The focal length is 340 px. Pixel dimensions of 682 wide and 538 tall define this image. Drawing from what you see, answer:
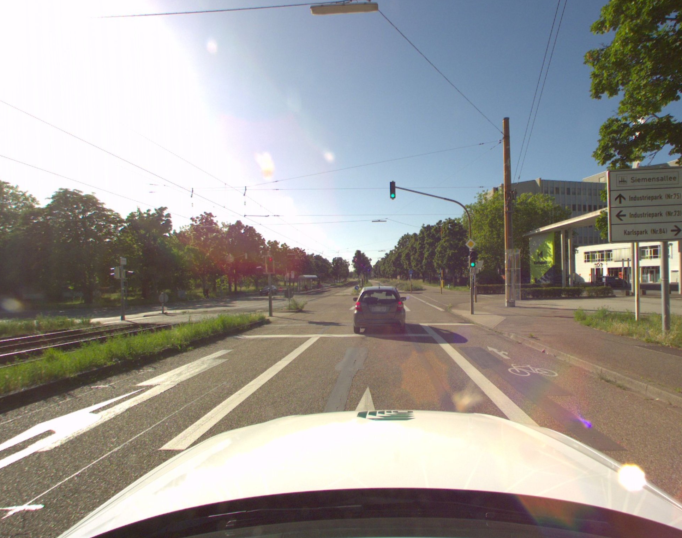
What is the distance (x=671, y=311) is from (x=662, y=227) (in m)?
12.6

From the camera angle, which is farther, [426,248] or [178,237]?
[426,248]

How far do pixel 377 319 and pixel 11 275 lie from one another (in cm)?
5042

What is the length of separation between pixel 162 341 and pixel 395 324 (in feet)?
20.1

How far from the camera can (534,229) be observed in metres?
45.5

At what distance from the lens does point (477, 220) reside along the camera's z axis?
53721 mm

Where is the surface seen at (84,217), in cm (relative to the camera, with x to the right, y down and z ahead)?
(-2759, -549, 4144)

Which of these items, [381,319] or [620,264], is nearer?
[381,319]

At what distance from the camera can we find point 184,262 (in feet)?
165

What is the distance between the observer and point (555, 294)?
27.8 metres

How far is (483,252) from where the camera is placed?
51.0m

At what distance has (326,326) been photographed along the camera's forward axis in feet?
42.3

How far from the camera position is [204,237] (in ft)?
186

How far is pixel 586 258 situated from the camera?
229 ft

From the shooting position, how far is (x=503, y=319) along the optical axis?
44.1ft

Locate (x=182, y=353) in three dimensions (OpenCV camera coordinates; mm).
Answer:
(-3674, 1989, 8573)

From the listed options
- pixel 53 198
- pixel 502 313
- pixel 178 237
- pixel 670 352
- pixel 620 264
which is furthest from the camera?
pixel 620 264

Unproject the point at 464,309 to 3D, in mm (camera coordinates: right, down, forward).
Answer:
(7335, 2349, 19284)

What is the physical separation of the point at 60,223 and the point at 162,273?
16.6 meters

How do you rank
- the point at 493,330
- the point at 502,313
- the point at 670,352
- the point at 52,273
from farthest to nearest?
the point at 52,273 → the point at 502,313 → the point at 493,330 → the point at 670,352

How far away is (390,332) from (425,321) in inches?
149

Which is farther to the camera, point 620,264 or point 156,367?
point 620,264

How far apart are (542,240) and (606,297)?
20421mm
